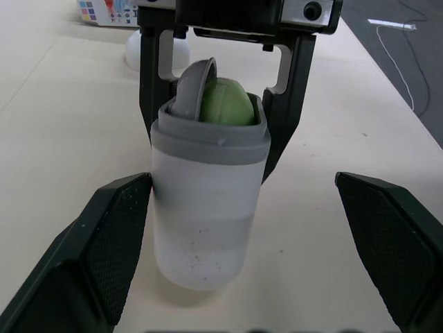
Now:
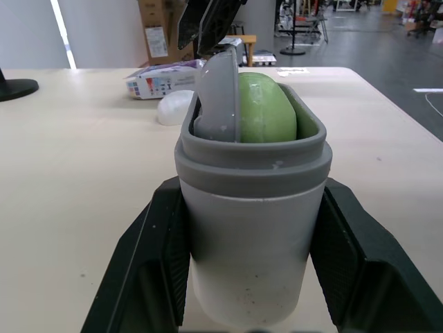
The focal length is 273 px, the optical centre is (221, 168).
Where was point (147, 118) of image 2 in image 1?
[110, 56]
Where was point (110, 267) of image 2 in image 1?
on the gripper
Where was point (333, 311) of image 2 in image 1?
on the gripper
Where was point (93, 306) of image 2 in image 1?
on the gripper
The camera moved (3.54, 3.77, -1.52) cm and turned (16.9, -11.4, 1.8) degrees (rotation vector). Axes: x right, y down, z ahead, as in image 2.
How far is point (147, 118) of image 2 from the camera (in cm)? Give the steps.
In image 1: (110, 56)
Lens distortion: small
Without the rotation = (110, 56) rotated by (-16.9, 11.4, -1.8) degrees = (173, 148)
Disparity in y = 148 - 118 = 30 px
Pixels from centre = 148 - 168 = -20 px
Depth = (focal length * move down - pixels from centre * move ahead) / disparity = (273 * 3.77 - (-20) * (-1.52)) / 30 = (1029.21 - 30.4) / 30 = 998.81 / 30 = 33.3 cm
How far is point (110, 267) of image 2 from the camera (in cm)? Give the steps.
In image 1: it moves with the camera, so can't triangulate
Estimated depth ≈ 6.1 cm
